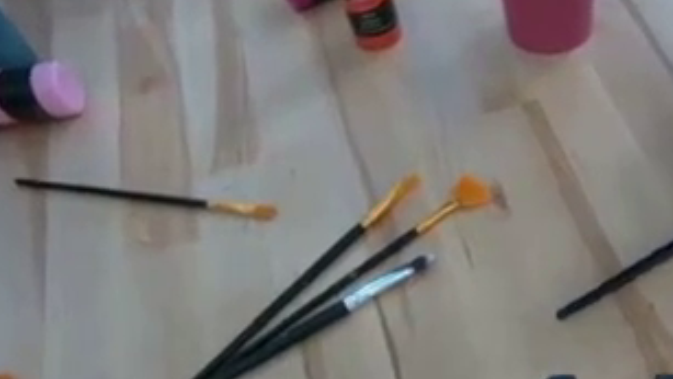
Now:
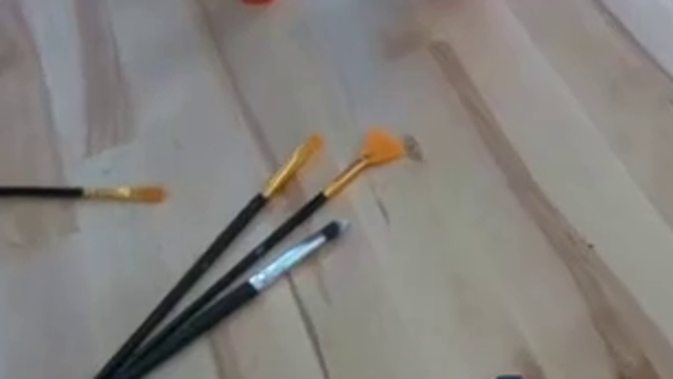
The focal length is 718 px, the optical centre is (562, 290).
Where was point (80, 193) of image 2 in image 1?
[203, 205]
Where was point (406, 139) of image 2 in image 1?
[494, 188]
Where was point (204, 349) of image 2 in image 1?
[297, 356]
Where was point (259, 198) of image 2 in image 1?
[358, 227]
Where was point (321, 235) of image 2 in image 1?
[409, 267]
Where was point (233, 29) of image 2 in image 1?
[349, 72]
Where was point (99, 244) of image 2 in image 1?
[216, 252]
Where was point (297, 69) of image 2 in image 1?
[402, 113]
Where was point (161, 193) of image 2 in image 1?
[272, 212]
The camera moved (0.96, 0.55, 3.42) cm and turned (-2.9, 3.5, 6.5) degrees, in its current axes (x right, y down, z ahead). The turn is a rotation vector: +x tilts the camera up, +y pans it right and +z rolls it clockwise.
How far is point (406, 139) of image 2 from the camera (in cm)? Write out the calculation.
In image 1: (494, 188)
Lens distortion: small
Corrected for the turn = (494, 188) rotated by (2.9, -3.5, -6.5) degrees = (435, 161)
Disparity in x = 435 − 406 = 29 px
Pixels from centre = 435 − 562 = -127 px
Depth = (focal length × move right − pixels from centre × move ahead) / disparity = (718 × 0.96 − (-127) × 3.42) / 29 = (689.28 − (-434.34)) / 29 = 1123.62 / 29 = 38.7 cm
